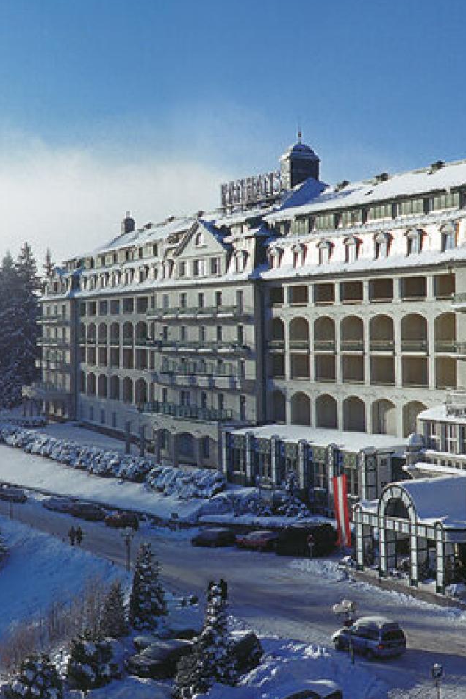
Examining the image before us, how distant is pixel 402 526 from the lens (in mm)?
44363

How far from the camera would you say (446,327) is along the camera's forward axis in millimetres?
56558

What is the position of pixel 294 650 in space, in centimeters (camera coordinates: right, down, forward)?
(235, 1155, 3411)

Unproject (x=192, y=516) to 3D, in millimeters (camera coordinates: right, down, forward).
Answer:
(-2740, 11231, 60033)

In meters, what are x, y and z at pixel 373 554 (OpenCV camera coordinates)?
(7.36, 10.75, 46.65)

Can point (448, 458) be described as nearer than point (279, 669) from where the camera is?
No

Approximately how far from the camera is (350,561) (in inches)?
1863

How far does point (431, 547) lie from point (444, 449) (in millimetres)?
6523

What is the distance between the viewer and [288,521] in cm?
5565

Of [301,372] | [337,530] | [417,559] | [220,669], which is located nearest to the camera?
[220,669]

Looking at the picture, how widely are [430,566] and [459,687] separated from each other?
12812mm

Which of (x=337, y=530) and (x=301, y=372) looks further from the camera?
(x=301, y=372)

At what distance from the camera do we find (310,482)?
194 ft

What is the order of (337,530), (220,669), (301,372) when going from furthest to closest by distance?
(301,372) → (337,530) → (220,669)

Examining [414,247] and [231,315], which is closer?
[414,247]

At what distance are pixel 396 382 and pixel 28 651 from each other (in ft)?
103

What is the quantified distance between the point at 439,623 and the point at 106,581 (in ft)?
58.0

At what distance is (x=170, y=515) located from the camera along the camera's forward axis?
61.2m

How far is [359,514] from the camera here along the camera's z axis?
46.7m

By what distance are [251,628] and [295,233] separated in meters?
37.1

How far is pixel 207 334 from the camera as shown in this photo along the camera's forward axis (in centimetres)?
7467

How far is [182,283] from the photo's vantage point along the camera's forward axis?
76949mm

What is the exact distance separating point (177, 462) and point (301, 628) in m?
36.7
